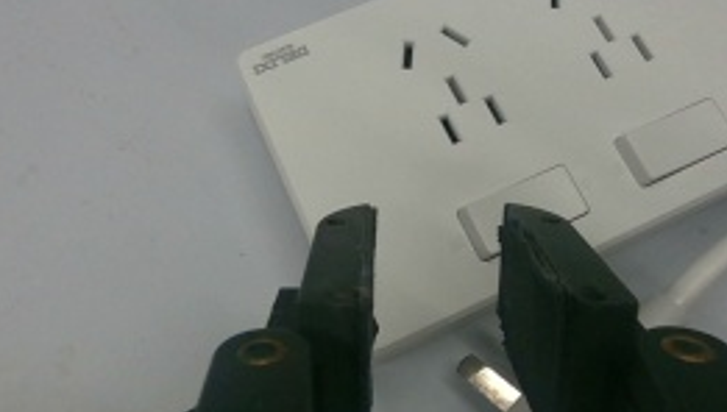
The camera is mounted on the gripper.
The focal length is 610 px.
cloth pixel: no cloth in this image
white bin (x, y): no white bin in this image
